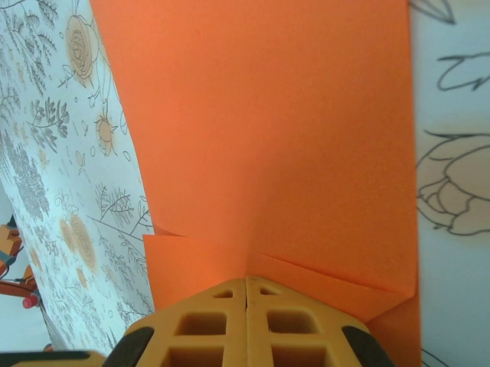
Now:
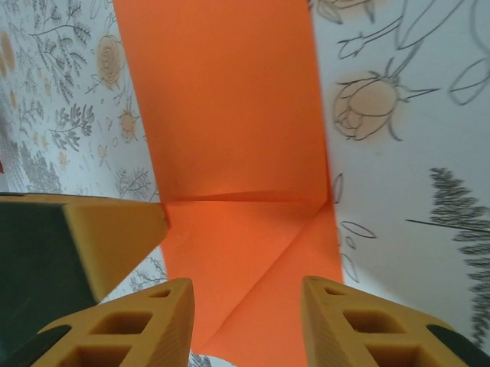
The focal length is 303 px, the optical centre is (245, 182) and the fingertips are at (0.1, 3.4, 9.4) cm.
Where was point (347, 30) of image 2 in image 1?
[465, 39]
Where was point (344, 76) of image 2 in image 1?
[446, 123]
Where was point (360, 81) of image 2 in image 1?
[477, 136]
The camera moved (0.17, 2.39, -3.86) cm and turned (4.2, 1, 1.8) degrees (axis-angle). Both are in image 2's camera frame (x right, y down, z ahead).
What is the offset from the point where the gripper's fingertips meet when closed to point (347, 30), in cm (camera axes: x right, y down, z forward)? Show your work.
Same point in image 1: (465, 39)
Lens distortion: small
With the camera's turn undone = (465, 39) rotated by (-4.2, -1, -1.8) degrees = (446, 60)
Shift in x = 446 − 347 = 99 px
Pixels from centre = 446 − 245 = 201 px
Depth = (focal length × move right − pixels from centre × move ahead) / shift = (303 × 0.17 − 201 × (-3.86)) / 99 = (51.51 − (-775.86)) / 99 = 827.37 / 99 = 8.4 cm
Right of the camera = (x − centre x) × depth / focal length = (347 − 245) × 8.4 / 303 = 2.8 cm
Down from the camera = (y − centre y) × depth / focal length = (30 − 182) × 8.4 / 303 = -4.2 cm
Offset = (right, down, depth) − fingertips = (2.8, -4.2, 8.4) − (0.1, 3.4, 9.4) = (2.7, -7.6, -1.0) cm
If I closed now, would that point be between the fingertips? no
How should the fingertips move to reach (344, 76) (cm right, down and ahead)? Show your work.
Same point in image 1: (446, 123)
Lens distortion: small
With the camera's turn undone = (446, 123) rotated by (-4.2, -1, -1.8) degrees = (435, 140)
Shift in x = 435 − 344 = 91 px
Pixels from centre = 435 − 245 = 190 px
Depth = (focal length × move right − pixels from centre × move ahead) / shift = (303 × 0.17 − 190 × (-3.86)) / 91 = (51.51 − (-733.4)) / 91 = 784.91 / 91 = 8.6 cm
Right of the camera = (x − centre x) × depth / focal length = (344 − 245) × 8.6 / 303 = 2.8 cm
Down from the camera = (y − centre y) × depth / focal length = (76 − 182) × 8.6 / 303 = -3.0 cm
Offset = (right, down, depth) − fingertips = (2.8, -3.0, 8.6) − (0.1, 3.4, 9.4) = (2.7, -6.4, -0.8) cm
If I closed now, would that point be between the fingertips? no
